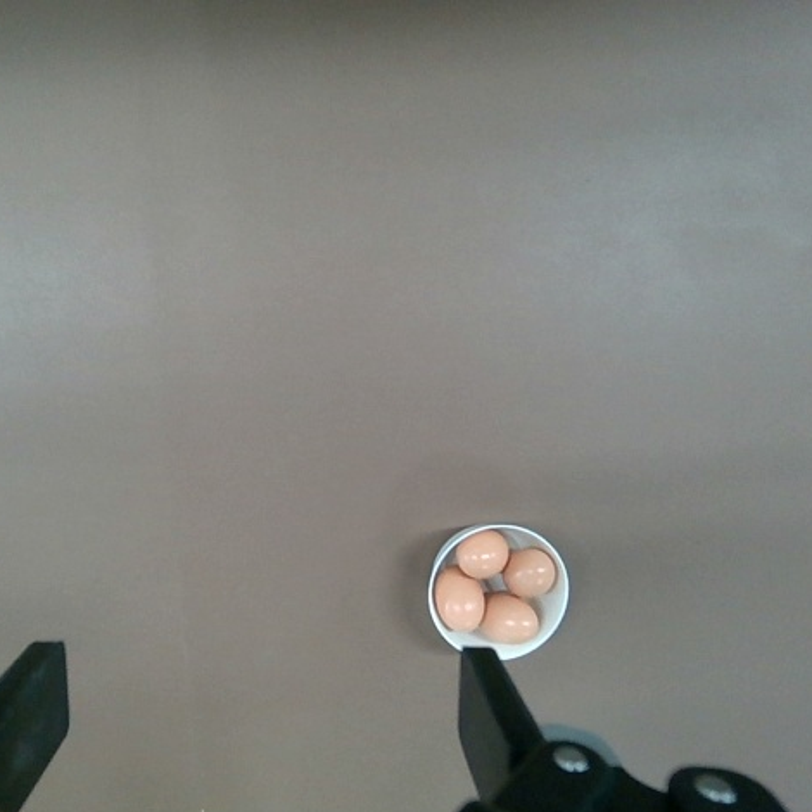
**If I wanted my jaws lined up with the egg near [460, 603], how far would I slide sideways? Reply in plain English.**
Close to 138 millimetres to the right.

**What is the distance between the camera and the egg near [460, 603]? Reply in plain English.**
Approximately 560 millimetres.

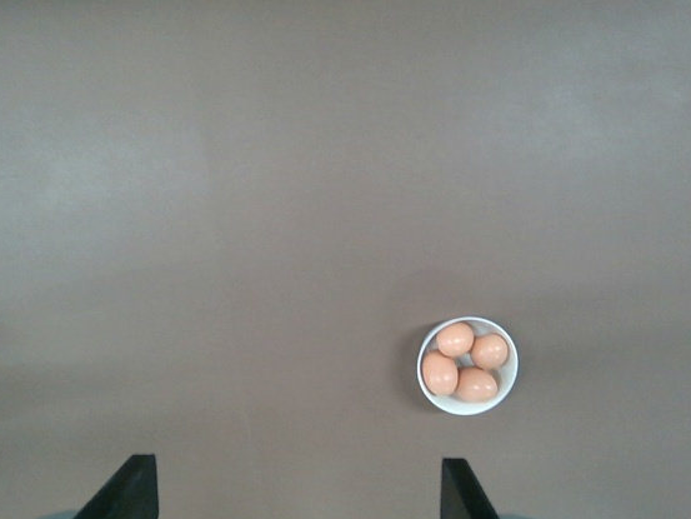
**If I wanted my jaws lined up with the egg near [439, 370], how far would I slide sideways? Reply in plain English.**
Close to 136 millimetres to the right.

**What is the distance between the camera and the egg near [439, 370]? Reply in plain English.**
Approximately 568 millimetres.

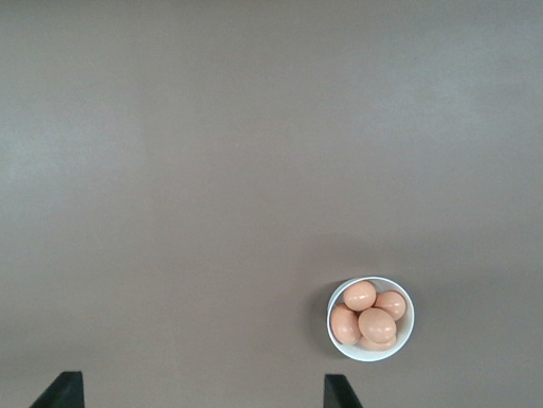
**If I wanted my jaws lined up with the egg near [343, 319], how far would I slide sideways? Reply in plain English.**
Close to 163 millimetres to the right.

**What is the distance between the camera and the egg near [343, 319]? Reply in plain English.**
Approximately 557 millimetres.

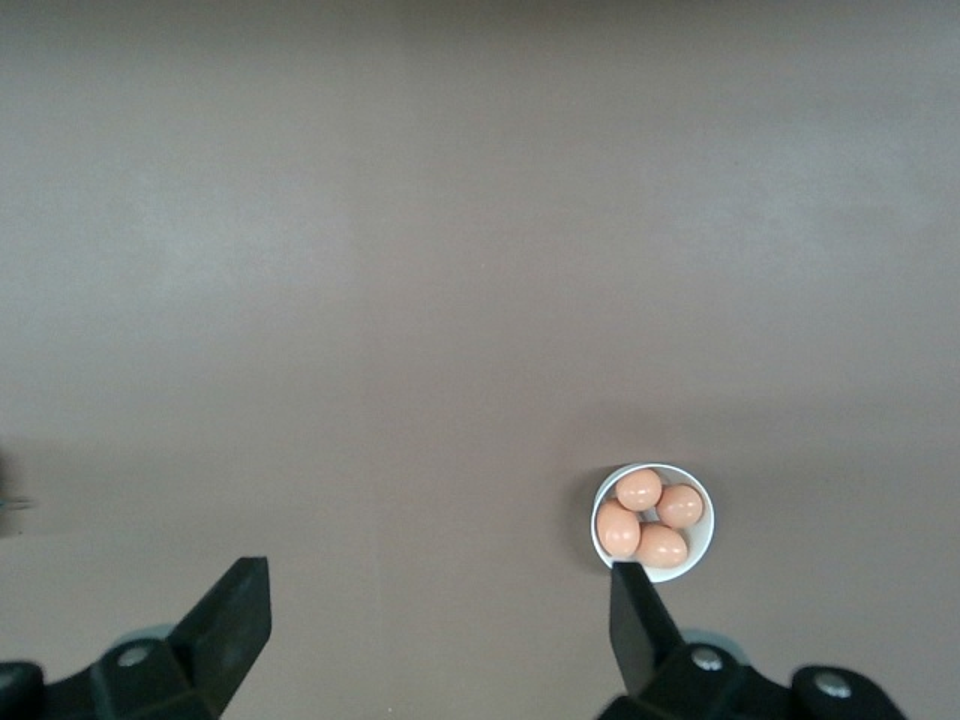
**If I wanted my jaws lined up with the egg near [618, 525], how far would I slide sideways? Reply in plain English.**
Close to 144 millimetres to the right.

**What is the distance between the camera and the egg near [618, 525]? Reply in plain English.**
Approximately 558 millimetres.

